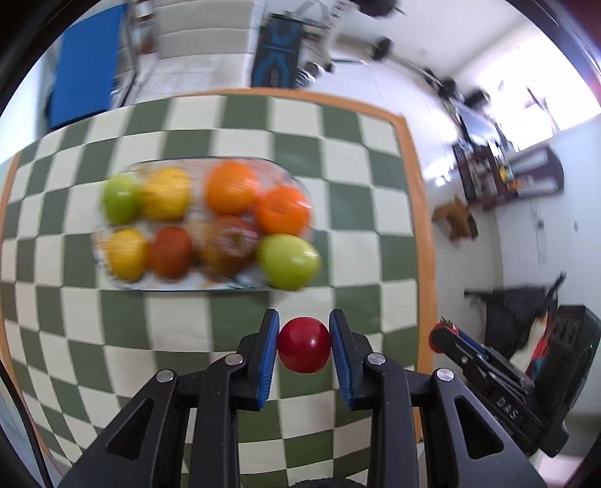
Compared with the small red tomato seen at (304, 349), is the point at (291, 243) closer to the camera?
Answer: No
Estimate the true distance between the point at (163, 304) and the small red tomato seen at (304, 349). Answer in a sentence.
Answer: A straight line from the point at (163, 304) to the small red tomato seen at (304, 349) would be 0.215 m long.
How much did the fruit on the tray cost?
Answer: The photo can't tell us that.
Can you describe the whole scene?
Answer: A wide-angle view looks down on a table with a green and white checkered top and a wood-coloured edge, where a tray holds green, yellow, orange and brown fruit. Black gripper jaws with blue inner pads hold a round red object near the tray. Behind the table are a pale floor, a light-coloured chair, some exercise equipment and a bright window.
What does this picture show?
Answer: A black gripper holds a round red object over a green and white checkered tabletop with a tray of fruit on it.
